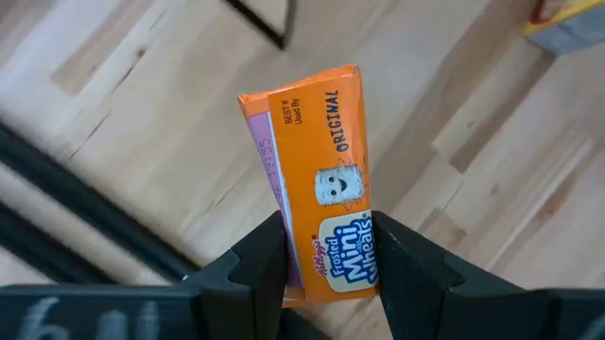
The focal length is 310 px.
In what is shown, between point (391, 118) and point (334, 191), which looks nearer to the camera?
point (334, 191)

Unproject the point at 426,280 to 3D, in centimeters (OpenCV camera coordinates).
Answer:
(2.6, 2.3, 6.4)

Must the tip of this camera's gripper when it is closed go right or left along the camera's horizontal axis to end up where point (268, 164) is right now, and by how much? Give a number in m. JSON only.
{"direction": "left", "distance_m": 0.021}

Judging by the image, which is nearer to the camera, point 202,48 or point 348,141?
point 348,141

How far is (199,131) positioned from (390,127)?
173 millimetres

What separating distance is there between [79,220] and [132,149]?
0.247ft

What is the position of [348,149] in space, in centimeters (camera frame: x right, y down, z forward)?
(1.2, -0.6, 8.6)

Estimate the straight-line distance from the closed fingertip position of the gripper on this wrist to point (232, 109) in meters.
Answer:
0.191

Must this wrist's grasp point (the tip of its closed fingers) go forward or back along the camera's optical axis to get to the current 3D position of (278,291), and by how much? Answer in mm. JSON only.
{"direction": "back", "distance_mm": 26}

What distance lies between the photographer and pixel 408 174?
0.290m

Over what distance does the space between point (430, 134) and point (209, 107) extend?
0.204m

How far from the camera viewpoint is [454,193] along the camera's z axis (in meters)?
0.296

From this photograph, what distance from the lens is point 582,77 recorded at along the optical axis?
0.298 m

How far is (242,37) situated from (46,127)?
18.1 centimetres

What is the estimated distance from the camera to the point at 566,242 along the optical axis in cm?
31.3

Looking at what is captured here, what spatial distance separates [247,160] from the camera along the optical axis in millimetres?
274

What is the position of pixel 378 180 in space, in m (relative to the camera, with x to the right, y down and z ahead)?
(0.069, 0.008, 0.288)

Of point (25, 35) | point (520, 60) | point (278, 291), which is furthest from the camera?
point (520, 60)

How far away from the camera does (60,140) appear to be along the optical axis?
0.842 feet

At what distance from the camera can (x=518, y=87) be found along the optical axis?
293 mm

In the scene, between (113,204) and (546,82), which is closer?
(113,204)

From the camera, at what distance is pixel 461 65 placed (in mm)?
285

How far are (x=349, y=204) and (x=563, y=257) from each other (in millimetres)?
352

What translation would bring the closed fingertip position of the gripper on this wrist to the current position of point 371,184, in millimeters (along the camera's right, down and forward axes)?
(52, -8, 178)

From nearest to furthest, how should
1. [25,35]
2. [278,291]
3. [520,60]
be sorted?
[278,291], [25,35], [520,60]

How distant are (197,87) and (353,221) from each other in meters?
0.224

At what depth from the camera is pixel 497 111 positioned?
293 millimetres
